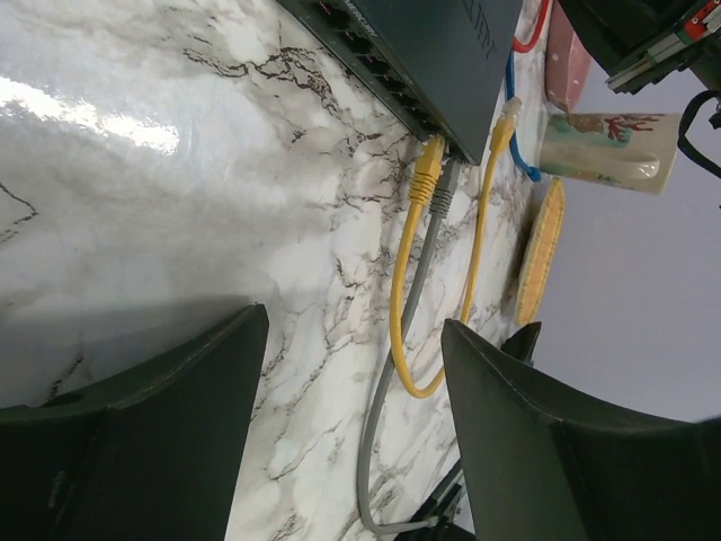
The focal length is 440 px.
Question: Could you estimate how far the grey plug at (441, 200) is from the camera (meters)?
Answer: Roughly 0.239 meters.

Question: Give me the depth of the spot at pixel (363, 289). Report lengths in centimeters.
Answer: Roughly 21.8 centimeters.

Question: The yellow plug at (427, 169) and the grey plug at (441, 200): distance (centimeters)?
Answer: Roughly 3.3 centimeters.

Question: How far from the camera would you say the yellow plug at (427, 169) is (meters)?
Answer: Roughly 0.210 meters.

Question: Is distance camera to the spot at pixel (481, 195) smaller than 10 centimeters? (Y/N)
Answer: N.

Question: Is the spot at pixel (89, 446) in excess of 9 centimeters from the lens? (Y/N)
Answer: N.

